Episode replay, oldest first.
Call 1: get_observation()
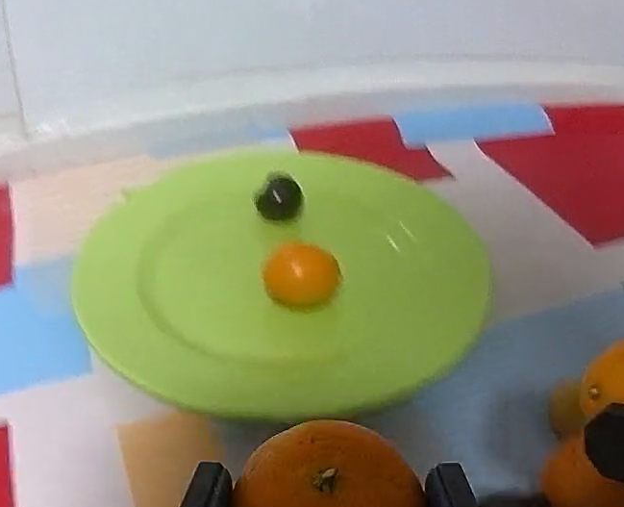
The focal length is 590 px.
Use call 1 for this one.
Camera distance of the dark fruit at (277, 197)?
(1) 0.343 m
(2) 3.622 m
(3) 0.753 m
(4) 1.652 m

1

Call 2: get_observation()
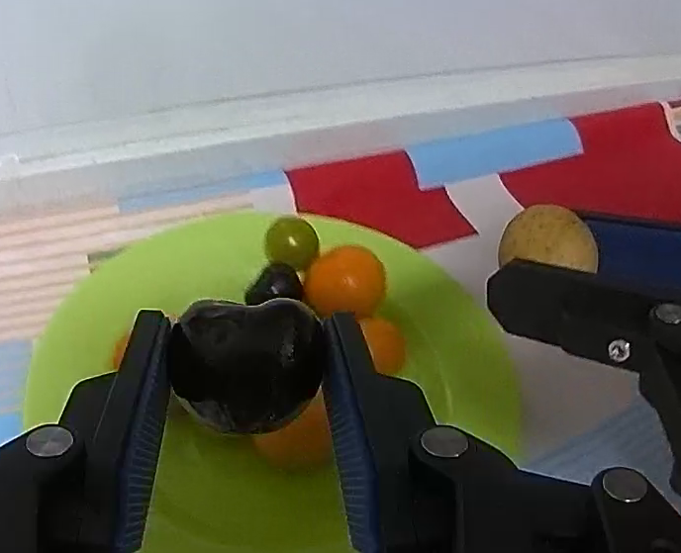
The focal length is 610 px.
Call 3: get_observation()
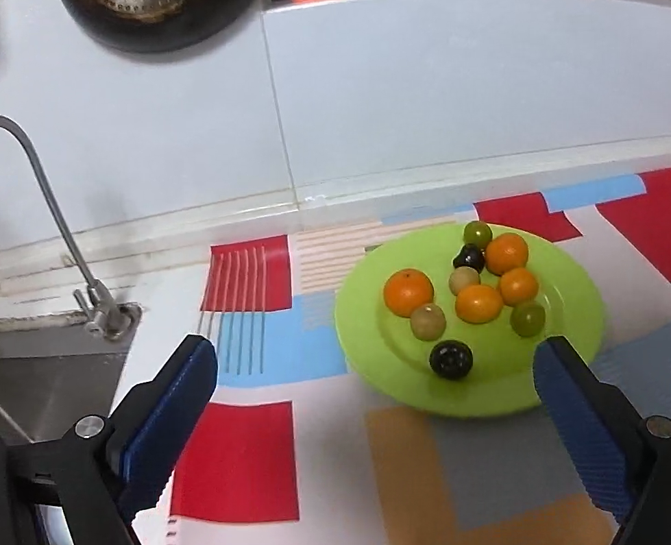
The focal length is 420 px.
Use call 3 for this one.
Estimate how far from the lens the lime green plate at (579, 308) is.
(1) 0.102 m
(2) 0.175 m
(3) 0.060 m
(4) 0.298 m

4

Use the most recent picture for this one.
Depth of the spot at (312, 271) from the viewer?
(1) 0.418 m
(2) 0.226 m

1

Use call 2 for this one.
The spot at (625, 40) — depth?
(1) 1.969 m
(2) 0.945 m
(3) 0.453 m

3

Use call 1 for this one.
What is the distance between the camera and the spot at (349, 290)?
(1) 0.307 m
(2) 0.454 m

1

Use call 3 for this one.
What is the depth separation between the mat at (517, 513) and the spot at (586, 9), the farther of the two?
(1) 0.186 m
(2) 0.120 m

2

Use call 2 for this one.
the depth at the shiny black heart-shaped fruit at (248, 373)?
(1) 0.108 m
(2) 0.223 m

1

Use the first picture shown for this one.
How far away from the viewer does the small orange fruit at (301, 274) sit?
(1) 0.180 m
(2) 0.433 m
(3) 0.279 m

3

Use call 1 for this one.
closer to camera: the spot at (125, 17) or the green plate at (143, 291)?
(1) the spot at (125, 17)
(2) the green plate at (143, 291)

2

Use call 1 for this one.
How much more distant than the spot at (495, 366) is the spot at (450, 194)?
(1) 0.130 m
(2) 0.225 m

1

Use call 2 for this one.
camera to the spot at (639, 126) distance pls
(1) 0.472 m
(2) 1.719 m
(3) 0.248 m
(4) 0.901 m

1

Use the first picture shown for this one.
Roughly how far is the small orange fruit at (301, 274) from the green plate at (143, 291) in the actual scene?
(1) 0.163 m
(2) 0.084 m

2

